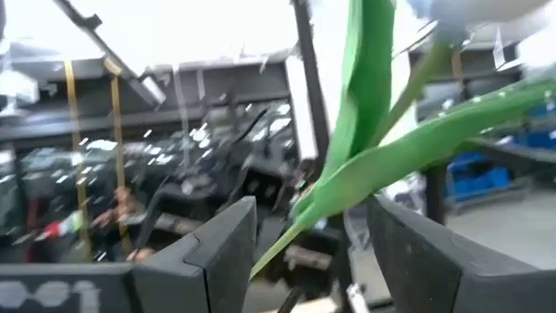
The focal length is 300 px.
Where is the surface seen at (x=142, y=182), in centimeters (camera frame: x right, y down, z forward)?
(-195.6, 37.9, 436.0)

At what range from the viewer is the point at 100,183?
4208mm

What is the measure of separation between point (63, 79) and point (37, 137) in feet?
2.875

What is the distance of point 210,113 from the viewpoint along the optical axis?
468.8cm

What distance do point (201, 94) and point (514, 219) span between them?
15.603 feet

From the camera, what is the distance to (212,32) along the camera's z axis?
3.963 metres

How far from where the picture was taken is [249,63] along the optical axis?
5012 millimetres

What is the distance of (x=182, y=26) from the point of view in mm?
3675

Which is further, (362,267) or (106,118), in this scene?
(106,118)

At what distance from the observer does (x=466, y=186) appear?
444.7 cm

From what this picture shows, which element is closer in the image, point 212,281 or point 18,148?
point 212,281

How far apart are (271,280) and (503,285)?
24.6cm

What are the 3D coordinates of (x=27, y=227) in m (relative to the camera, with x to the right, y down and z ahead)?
(-3.245, 0.917, 3.937)

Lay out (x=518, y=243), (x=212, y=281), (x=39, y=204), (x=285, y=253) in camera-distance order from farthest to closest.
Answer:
1. (x=39, y=204)
2. (x=518, y=243)
3. (x=285, y=253)
4. (x=212, y=281)

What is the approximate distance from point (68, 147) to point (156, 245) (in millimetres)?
4819

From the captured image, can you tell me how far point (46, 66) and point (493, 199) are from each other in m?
6.874

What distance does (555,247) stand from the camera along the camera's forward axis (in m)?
2.905

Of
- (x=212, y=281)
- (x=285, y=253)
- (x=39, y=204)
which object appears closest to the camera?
(x=212, y=281)

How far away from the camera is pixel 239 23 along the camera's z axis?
390.4 centimetres

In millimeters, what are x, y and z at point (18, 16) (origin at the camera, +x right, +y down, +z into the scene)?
(-2576, -1396, 3034)

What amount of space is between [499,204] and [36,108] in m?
6.943

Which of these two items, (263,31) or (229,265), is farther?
(263,31)

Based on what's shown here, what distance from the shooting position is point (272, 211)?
0.311 m
